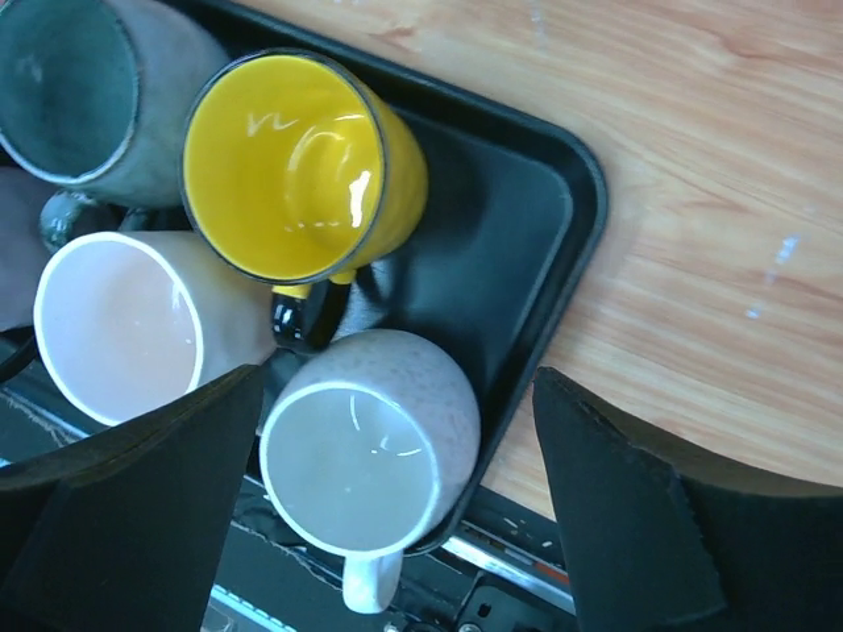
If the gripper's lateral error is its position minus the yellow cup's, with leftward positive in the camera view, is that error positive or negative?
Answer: negative
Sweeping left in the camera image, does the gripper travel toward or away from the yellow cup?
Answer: toward
